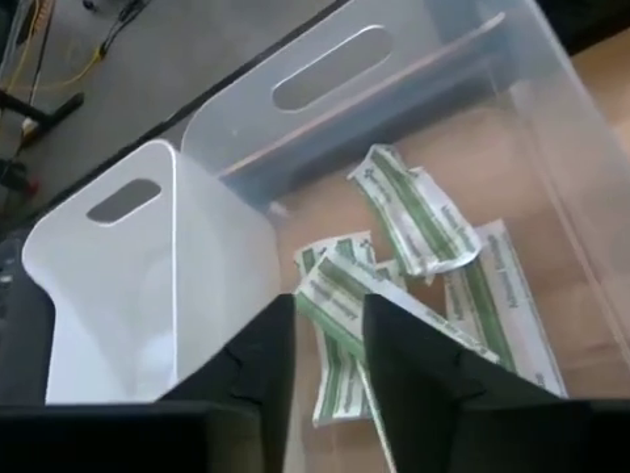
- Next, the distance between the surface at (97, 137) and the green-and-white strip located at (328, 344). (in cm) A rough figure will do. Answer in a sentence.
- The distance separating the surface at (97, 137) and the green-and-white strip located at (328, 344) is roughly 245 cm.
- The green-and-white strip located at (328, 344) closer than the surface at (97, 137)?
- yes
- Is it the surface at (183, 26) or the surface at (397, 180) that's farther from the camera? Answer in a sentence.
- Of the surface at (183, 26) and the surface at (397, 180), the more distant from the viewpoint is the surface at (183, 26).
